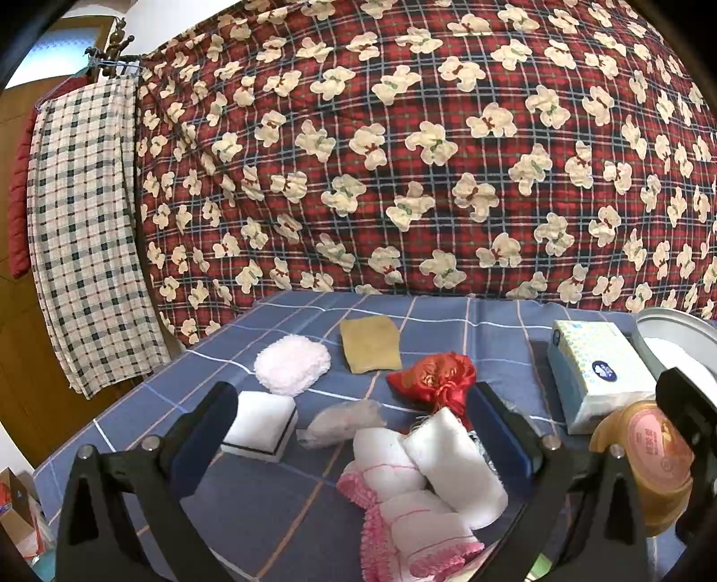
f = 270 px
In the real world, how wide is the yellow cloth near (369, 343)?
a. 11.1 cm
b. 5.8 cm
b. 5.8 cm
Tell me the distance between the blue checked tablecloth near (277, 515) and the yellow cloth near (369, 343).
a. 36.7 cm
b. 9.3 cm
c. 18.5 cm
c. 18.5 cm
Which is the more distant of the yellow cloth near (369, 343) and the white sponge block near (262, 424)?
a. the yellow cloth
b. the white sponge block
a. the yellow cloth
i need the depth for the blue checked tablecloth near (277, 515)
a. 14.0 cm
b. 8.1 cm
a. 14.0 cm
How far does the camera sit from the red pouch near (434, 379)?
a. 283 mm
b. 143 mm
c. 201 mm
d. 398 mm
c. 201 mm
